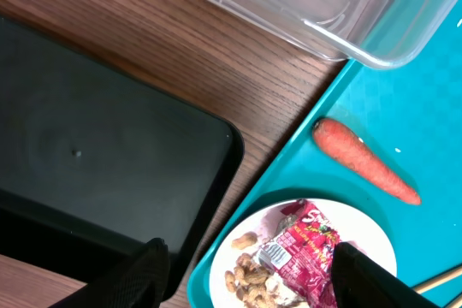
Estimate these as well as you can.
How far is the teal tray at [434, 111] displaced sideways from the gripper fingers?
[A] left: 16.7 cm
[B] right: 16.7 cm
[B] right: 16.7 cm

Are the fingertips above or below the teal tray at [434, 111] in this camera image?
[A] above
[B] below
[B] below

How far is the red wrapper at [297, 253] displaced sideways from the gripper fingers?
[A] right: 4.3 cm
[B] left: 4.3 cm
[A] right: 4.3 cm

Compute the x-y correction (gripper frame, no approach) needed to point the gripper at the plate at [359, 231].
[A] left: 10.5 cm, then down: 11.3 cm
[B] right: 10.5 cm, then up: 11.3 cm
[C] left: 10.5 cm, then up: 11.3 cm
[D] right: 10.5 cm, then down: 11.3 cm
[D] right: 10.5 cm, then down: 11.3 cm

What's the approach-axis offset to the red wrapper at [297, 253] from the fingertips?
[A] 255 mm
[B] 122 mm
[B] 122 mm

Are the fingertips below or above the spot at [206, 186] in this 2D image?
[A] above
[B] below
[B] below

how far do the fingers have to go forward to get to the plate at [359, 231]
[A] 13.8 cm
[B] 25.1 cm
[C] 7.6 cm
[A] 13.8 cm

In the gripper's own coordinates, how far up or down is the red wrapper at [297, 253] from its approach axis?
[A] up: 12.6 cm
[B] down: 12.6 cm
[B] down: 12.6 cm

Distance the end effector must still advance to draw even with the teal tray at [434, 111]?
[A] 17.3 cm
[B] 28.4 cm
[A] 17.3 cm

